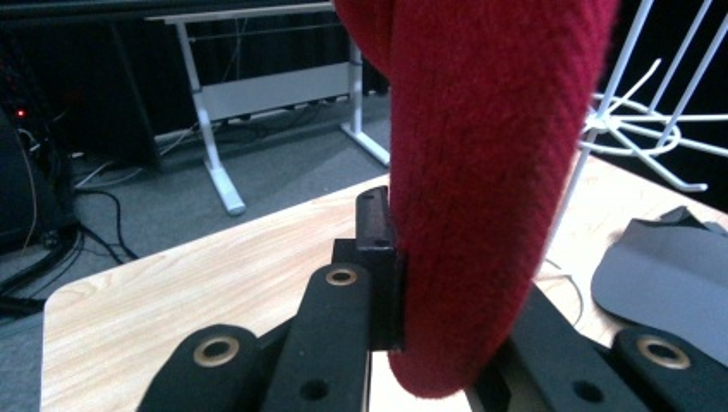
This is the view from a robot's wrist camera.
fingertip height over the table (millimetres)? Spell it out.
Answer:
two hundred thirty-five millimetres
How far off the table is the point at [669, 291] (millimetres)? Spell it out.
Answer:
twenty-nine millimetres
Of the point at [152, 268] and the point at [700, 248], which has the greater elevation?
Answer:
the point at [700, 248]
